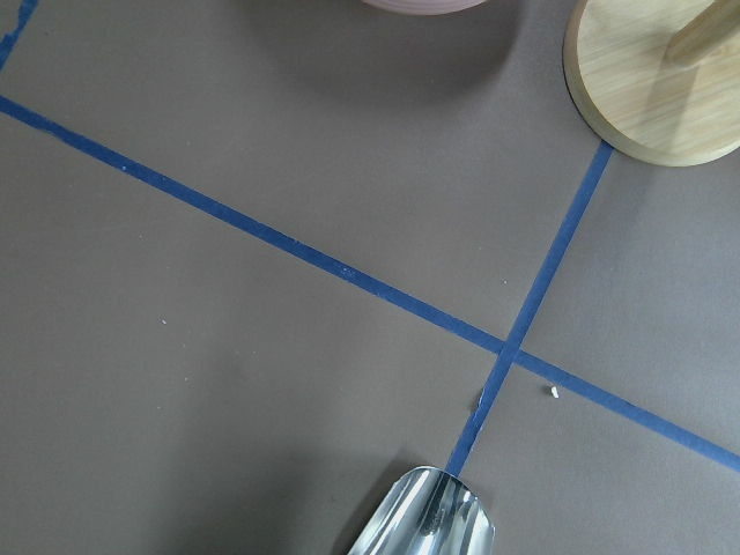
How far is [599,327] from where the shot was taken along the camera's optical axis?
360mm

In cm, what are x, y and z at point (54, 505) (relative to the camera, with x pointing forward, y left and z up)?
(34.6, 20.6, -15.0)

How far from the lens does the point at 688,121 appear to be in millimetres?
358

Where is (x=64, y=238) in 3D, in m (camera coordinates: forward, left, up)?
(0.357, 0.205, 0.025)

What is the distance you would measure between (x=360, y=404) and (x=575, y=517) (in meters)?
0.160

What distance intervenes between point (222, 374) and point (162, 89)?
0.197 metres

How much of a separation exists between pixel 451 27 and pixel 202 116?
182mm

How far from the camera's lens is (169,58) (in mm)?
366

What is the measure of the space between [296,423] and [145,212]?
0.174m

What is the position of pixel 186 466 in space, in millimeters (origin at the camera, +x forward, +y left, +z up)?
(349, 121, -125)

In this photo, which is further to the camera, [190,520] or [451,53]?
[451,53]

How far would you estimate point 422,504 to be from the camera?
0.335 m

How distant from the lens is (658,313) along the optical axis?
36.1 centimetres

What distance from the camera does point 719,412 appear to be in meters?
0.357

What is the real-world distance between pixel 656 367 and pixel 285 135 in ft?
0.968

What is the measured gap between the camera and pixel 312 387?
0.354 metres

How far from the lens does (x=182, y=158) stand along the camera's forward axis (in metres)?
0.361

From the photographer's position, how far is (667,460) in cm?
35.5

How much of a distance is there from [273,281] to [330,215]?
0.058 m
